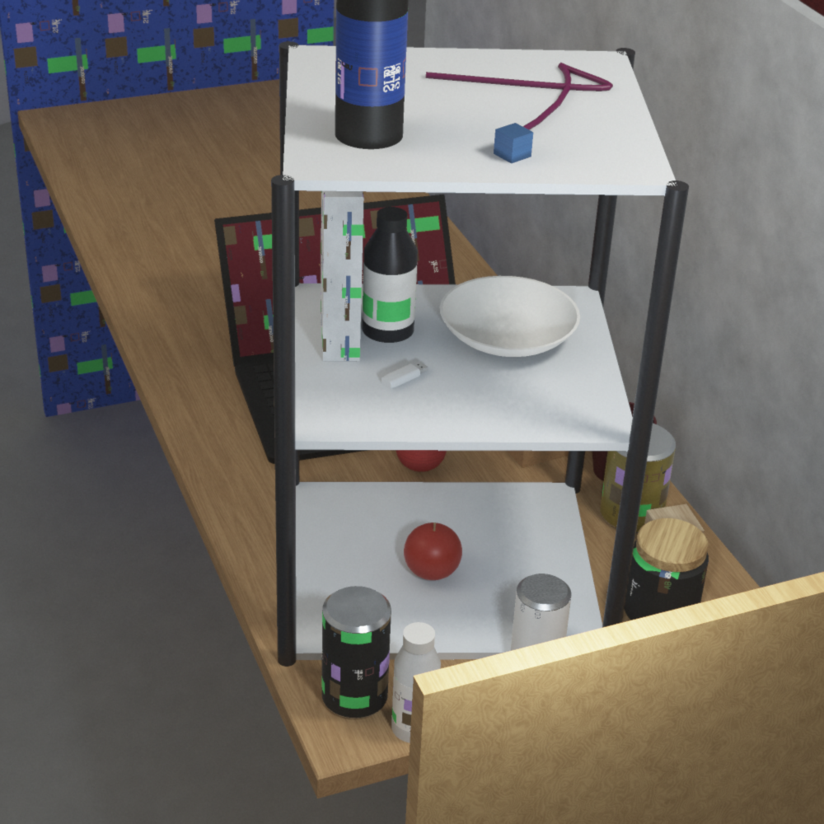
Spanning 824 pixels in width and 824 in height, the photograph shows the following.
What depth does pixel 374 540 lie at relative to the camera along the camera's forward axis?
1.794m

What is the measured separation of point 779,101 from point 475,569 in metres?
0.667

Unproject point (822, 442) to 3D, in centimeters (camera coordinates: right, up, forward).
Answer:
(49.8, -3.6, 194.9)

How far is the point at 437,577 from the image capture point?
1719 mm

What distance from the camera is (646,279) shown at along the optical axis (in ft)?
7.525

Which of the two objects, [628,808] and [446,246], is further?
[446,246]

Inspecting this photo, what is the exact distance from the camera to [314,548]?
1779 millimetres

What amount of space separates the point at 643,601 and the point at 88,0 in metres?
1.498

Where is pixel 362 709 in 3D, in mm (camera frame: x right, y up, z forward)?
(-49, -292, 1573)

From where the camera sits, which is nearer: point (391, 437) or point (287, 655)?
point (391, 437)

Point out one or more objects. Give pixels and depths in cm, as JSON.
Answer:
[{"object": "bottle", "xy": [390, 278], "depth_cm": 158.8}, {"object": "cube", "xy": [513, 142], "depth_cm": 136.3}]

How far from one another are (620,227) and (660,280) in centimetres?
95.9

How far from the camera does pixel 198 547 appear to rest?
2.749 meters

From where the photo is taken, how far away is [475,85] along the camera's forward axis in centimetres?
150.5

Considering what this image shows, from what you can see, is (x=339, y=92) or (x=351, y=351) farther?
(x=351, y=351)

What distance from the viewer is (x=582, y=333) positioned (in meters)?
1.661

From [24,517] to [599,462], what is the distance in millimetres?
1274

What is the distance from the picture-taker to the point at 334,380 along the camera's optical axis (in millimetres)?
1572
